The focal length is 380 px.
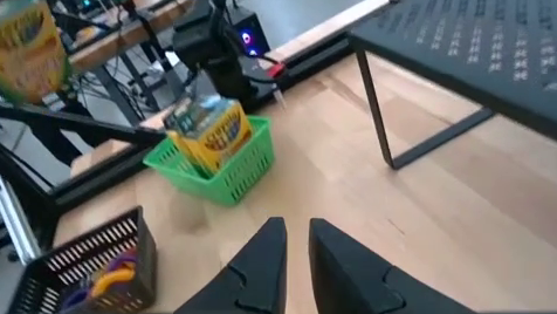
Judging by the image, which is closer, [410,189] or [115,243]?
[410,189]

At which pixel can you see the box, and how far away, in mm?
[19,33], 341 mm

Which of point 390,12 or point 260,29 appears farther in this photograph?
point 260,29

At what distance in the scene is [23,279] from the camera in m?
0.404

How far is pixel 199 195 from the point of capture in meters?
0.476

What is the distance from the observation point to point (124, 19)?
1784 millimetres

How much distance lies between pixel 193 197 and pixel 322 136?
0.183m

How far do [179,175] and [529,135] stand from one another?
0.362 meters

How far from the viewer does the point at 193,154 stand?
0.417m

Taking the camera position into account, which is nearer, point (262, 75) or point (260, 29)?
point (262, 75)

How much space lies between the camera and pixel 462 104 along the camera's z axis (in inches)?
16.86

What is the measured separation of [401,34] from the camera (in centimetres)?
27.3

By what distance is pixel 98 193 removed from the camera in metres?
0.594

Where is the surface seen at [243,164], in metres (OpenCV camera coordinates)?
(-0.040, 0.009, 0.436)

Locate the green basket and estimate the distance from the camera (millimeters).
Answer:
[226,172], 415 millimeters

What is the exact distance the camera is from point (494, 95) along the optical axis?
188mm

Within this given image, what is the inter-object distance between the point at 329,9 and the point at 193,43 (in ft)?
10.115

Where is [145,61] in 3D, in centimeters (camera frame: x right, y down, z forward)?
(-118.9, -85.2, 338.2)

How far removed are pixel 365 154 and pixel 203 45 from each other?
27.8 centimetres
